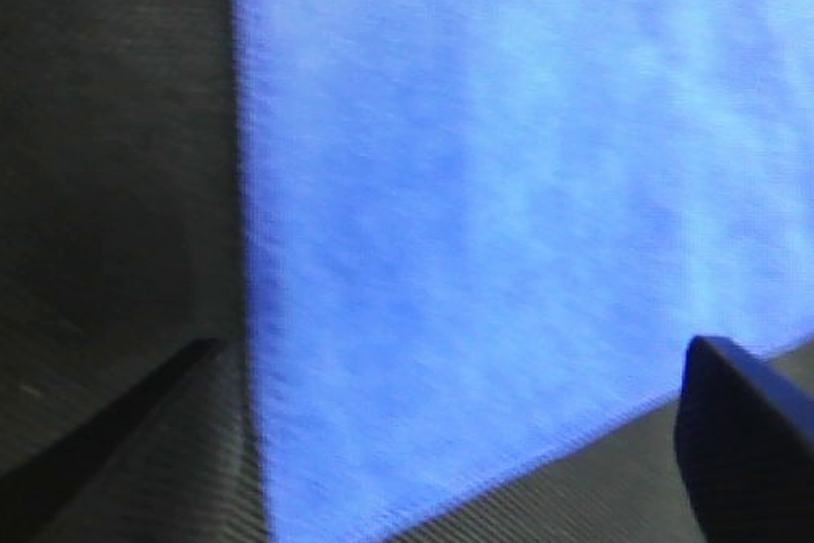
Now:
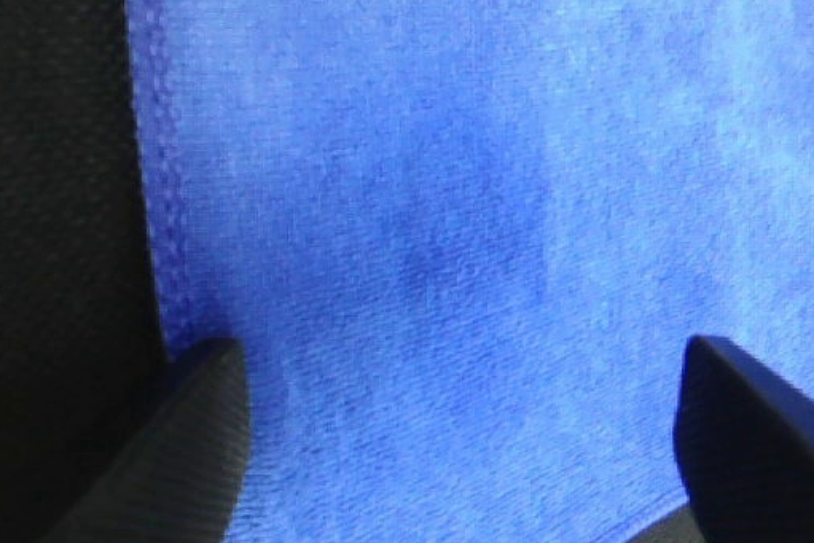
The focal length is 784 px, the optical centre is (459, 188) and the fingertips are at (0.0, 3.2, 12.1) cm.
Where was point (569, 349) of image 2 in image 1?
[557, 254]
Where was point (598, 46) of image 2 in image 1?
[580, 2]
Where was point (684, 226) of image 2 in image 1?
[650, 163]
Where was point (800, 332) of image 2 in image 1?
[745, 271]
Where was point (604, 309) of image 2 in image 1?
[585, 224]
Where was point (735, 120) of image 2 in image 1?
[690, 79]
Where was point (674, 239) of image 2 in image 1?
[642, 172]
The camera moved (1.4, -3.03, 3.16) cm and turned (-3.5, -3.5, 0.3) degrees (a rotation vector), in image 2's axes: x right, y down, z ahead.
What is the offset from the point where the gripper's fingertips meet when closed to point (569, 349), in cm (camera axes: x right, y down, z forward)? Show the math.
Same point in image 1: (557, 254)
Lens distortion: small
Corrected for the turn = (557, 254) rotated by (3.5, 3.5, -0.3) degrees = (606, 206)
Parallax in y = 206 − 349 = -143 px
Pixels from centre = 206 − 188 = 18 px
Depth = (focal length × move down − pixels from centre × move ahead) / parallax = (784 × (-3.03) − 18 × 3.16) / (-143) = (-2375.52 − 56.88) / (-143) = -2432.4 / (-143) = 17.0 cm
Right of the camera = (x − centre x) × depth / focal length = (569 − 459) × 17.0 / 784 = 2.4 cm
Down from the camera = (y − centre y) × depth / focal length = (349 − 188) × 17.0 / 784 = 3.5 cm
From the fingertips = (right, down, depth) − fingertips = (2.4, 3.5, 17.0) − (0.0, 3.2, 12.1) = (2.4, 0.3, 4.9) cm
Between the fingers? no
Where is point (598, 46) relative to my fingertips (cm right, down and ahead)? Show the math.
Same point in image 1: (580, 2)
Lens distortion: small
Corrected for the turn = (580, 2) rotated by (3.5, 3.5, -0.3) degrees = (631, -53)
Parallax in y = -53 − 46 = -99 px
Pixels from centre = -53 − 188 = -241 px
Depth = (focal length × move down − pixels from centre × move ahead) / parallax = (784 × (-3.03) − (-241) × 3.16) / (-99) = (-2375.52 − (-761.56)) / (-99) = -1613.96 / (-99) = 16.3 cm
Right of the camera = (x − centre x) × depth / focal length = (598 − 459) × 16.3 / 784 = 2.9 cm
Down from the camera = (y − centre y) × depth / focal length = (46 − 188) × 16.3 / 784 = -3.0 cm
From the fingertips = (right, down, depth) − fingertips = (2.9, -3.0, 16.3) − (0.0, 3.2, 12.1) = (2.9, -6.2, 4.2) cm
Between the fingers? no
